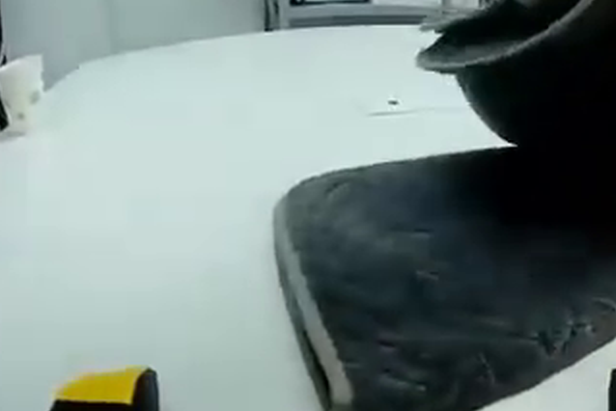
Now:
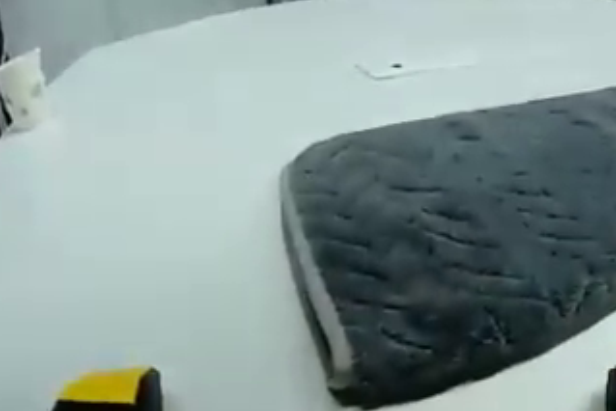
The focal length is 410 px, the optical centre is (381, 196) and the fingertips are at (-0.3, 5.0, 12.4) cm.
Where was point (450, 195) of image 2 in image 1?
[442, 237]
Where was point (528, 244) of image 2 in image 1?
[516, 286]
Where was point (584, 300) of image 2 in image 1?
[570, 338]
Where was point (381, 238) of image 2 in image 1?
[375, 277]
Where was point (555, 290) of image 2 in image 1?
[542, 330]
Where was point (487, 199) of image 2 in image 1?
[477, 242]
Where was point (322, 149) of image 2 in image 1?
[317, 184]
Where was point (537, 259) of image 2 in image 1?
[525, 301]
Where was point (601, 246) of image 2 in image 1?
[586, 288]
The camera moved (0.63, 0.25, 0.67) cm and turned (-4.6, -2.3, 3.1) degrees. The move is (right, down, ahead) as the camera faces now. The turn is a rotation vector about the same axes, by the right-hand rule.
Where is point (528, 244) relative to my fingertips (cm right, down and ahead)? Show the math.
Match in image 1: (516, 286)
Lens distortion: small
With the camera's turn undone = (516, 286) rotated by (4.6, 2.3, -3.1) degrees = (536, 245)
Disparity in x = 536 - 528 = 8 px, too small to triangulate
Estimated depth: about 15.7 cm
Right of the camera: about 5.9 cm
Down from the camera: about 1.9 cm
From the fingertips = (right, down, depth) - fingertips = (5.9, 1.9, 15.7) - (-0.3, 5.0, 12.4) = (6.2, -3.1, 3.3) cm
Between the fingers? no
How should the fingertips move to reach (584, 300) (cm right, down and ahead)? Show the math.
Match in image 1: (570, 338)
Lens distortion: too large to triangulate
Estimated depth: about 13.2 cm
Right of the camera: about 7.3 cm
Down from the camera: about 3.8 cm
From the fingertips = (right, down, depth) - fingertips = (7.3, 3.8, 13.2) - (-0.3, 5.0, 12.4) = (7.6, -1.2, 0.8) cm
Between the fingers? no
